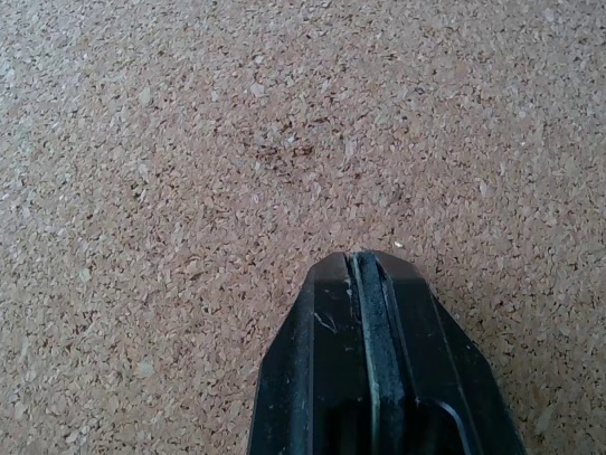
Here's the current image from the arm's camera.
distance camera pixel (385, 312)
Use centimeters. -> 7.5 centimeters
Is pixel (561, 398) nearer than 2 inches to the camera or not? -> nope
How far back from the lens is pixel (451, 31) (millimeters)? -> 124 millimeters
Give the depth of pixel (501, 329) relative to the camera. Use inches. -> 3.8 inches
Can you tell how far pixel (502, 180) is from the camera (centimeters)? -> 10.8 centimeters
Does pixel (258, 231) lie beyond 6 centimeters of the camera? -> yep
